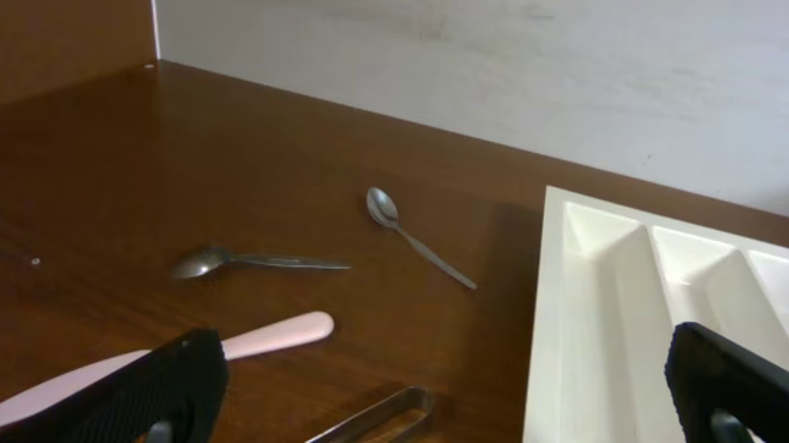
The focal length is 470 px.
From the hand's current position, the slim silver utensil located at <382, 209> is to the left.
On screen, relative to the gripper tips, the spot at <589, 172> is higher.
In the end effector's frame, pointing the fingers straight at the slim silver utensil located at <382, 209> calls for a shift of 0.063 m to the left and 0.142 m down.
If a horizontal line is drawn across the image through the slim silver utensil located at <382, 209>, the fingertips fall below it.
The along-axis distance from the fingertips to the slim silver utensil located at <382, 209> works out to 0.312 m.
